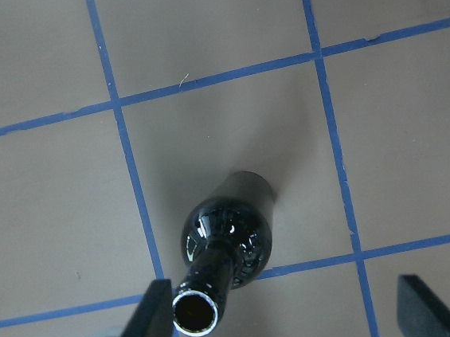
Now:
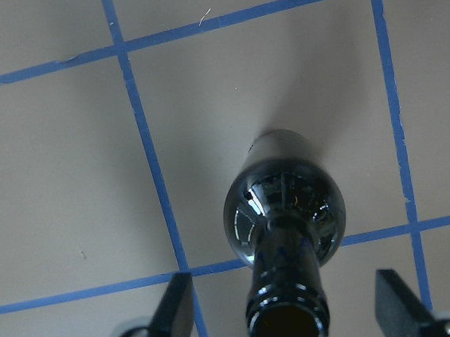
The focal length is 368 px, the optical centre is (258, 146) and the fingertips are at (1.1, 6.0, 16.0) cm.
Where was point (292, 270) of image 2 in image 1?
[207, 276]
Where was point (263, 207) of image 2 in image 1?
[206, 233]
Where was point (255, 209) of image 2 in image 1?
[200, 235]
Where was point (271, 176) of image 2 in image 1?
[216, 210]
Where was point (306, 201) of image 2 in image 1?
[239, 230]
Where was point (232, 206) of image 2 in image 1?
[186, 233]
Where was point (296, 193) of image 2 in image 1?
[233, 224]
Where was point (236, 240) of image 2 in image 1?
[188, 260]
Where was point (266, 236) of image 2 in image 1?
[202, 253]
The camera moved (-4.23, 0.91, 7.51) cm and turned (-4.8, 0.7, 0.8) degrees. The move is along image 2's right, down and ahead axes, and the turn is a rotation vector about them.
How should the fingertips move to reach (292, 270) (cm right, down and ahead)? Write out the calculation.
In image 1: (207, 276)
Lens distortion: small
Corrected for the turn = (207, 276) rotated by (4.8, -0.7, -0.8) degrees = (205, 243)
Shift in x = 205 - 292 = -87 px
Pixels from centre = 205 - 258 = -53 px
Depth = (focal length * move right - pixels from centre * move ahead) / shift = (368 * (-4.23) - (-53) * 7.51) / (-87) = (-1556.64 - (-398.03)) / (-87) = -1158.61 / (-87) = 13.3 cm
Right of the camera = (x - centre x) * depth / focal length = (292 - 258) * 13.3 / 368 = 1.2 cm
Down from the camera = (y - centre y) * depth / focal length = (270 - 146) * 13.3 / 368 = 4.5 cm
Offset = (right, down, depth) - fingertips = (1.2, 4.5, 13.3) - (1.1, 6.0, 16.0) = (0.1, -1.5, -2.7) cm
If I closed now, would that point be between the fingertips? maybe
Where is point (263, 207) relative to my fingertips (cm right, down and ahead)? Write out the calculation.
In image 1: (206, 233)
Lens distortion: small
Corrected for the turn = (206, 233) rotated by (4.8, -0.7, -0.8) degrees = (203, 202)
Shift in x = 203 - 263 = -60 px
Pixels from centre = 203 - 258 = -55 px
Depth = (focal length * move right - pixels from centre * move ahead) / shift = (368 * (-4.23) - (-55) * 7.51) / (-60) = (-1556.64 - (-413.05)) / (-60) = -1143.59 / (-60) = 19.1 cm
Right of the camera = (x - centre x) * depth / focal length = (263 - 258) * 19.1 / 368 = 0.3 cm
Down from the camera = (y - centre y) * depth / focal length = (207 - 146) * 19.1 / 368 = 3.2 cm
Offset = (right, down, depth) - fingertips = (0.3, 3.2, 19.1) - (1.1, 6.0, 16.0) = (-0.8, -2.8, 3.1) cm
If I closed now, would that point be between the fingertips? no
